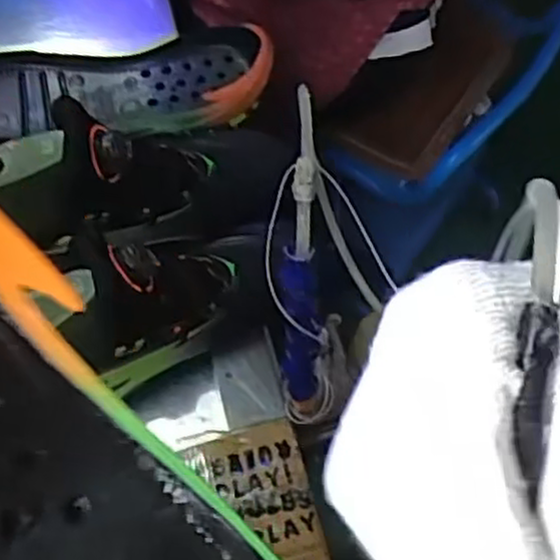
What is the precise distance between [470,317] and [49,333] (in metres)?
0.119

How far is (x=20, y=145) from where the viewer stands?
1.685 ft

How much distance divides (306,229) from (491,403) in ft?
1.017

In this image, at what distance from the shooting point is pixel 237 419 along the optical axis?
0.568 metres

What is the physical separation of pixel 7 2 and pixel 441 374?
1.575 metres

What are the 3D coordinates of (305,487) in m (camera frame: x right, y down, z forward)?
(0.018, 0.152, 0.544)

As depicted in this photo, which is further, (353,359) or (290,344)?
(353,359)

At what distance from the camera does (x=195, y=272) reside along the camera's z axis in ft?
1.780

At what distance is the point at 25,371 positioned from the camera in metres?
0.217

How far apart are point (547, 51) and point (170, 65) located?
516mm

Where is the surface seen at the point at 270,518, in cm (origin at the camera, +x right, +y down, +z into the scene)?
(-0.6, 17.1, 53.4)

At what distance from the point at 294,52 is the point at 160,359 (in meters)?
0.434

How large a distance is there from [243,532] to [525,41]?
0.996 metres

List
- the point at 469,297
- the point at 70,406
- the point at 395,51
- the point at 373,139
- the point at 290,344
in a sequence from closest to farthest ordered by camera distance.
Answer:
the point at 469,297 → the point at 70,406 → the point at 290,344 → the point at 395,51 → the point at 373,139

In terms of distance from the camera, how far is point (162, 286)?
0.530 meters

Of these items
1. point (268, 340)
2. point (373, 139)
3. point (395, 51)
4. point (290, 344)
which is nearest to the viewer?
point (290, 344)

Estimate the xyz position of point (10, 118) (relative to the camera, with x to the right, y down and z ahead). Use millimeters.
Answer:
(-231, -139, 661)

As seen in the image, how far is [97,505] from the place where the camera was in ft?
0.702

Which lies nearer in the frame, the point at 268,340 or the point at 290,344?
the point at 290,344

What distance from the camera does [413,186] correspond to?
91.4cm

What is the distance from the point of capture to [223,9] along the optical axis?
83.7 cm

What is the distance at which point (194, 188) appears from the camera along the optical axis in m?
0.581

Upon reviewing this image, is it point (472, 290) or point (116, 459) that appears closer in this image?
point (472, 290)
